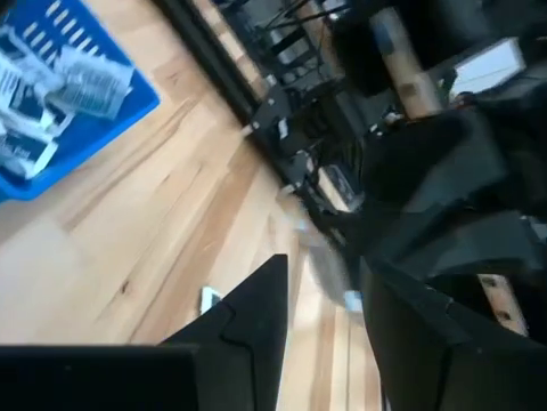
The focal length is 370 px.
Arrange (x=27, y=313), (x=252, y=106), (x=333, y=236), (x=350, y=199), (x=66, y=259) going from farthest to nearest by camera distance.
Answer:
(x=350, y=199) → (x=333, y=236) → (x=252, y=106) → (x=66, y=259) → (x=27, y=313)

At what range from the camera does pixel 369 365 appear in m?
0.55

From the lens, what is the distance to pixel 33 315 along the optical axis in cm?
21.3

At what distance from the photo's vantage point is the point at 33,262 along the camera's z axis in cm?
22.5

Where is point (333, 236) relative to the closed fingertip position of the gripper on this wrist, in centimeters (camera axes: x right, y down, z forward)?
(8.4, 3.2, 50.0)

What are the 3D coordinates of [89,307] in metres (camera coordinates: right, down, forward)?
(-0.118, 0.065, 0.241)

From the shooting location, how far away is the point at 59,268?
0.773 feet

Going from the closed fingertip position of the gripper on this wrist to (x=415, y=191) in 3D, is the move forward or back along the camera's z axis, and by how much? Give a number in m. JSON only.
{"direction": "forward", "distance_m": 0.034}

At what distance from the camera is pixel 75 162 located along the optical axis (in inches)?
8.11

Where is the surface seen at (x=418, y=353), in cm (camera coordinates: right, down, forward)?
(2.7, 2.8, 6.7)

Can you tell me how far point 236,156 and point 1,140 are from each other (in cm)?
28.1

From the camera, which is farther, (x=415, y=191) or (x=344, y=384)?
(x=344, y=384)

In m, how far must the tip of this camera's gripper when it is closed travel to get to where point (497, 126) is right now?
0.10

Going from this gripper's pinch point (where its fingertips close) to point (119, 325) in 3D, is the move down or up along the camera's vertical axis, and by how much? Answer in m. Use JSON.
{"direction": "down", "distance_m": 0.061}

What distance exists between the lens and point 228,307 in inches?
2.82

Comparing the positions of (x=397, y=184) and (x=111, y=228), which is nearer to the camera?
(x=397, y=184)

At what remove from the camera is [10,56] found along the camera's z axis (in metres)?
0.26

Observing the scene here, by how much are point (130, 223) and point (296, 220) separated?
11.56 inches

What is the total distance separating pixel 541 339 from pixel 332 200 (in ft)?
1.65

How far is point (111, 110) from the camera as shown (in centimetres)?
29.3

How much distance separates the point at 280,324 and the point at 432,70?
13.1 centimetres

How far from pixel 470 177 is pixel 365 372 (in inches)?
18.42

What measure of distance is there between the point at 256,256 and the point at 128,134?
7.31 inches

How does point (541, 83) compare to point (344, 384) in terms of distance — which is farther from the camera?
point (344, 384)

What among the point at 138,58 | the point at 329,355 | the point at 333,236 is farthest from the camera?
the point at 333,236

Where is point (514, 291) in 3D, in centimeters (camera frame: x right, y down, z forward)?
(11.7, 4.2, 17.2)

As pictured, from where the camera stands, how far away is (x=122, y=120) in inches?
11.37
